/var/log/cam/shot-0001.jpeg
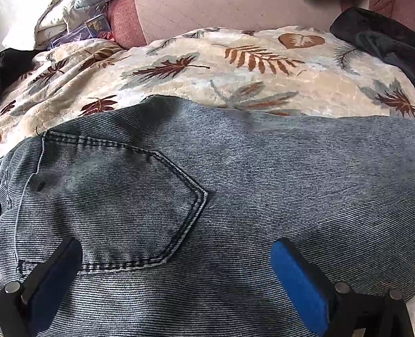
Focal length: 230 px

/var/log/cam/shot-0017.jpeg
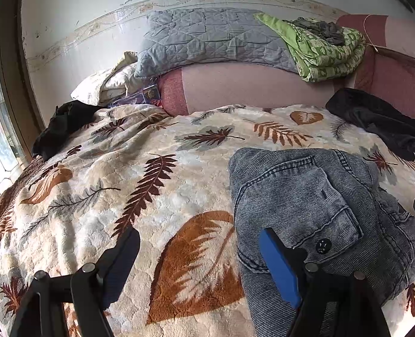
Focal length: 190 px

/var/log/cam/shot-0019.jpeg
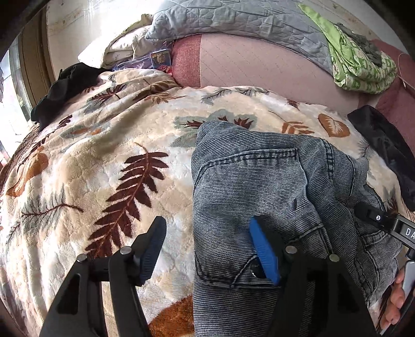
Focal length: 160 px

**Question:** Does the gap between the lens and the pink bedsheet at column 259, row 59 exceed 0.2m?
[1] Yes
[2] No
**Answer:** 1

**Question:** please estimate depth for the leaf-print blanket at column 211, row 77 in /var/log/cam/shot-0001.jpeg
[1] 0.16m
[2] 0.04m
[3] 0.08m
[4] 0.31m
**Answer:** 4

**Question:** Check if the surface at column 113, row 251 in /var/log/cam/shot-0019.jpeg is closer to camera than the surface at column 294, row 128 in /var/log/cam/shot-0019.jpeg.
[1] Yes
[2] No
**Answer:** 1

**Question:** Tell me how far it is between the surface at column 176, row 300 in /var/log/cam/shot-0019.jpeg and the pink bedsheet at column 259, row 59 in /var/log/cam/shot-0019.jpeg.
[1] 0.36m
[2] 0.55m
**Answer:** 2

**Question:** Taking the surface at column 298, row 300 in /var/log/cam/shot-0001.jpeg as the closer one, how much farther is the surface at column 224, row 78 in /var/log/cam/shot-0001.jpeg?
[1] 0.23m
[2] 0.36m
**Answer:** 1

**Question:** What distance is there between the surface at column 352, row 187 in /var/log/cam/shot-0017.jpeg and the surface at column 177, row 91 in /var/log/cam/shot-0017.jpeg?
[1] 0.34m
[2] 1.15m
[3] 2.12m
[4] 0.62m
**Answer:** 4

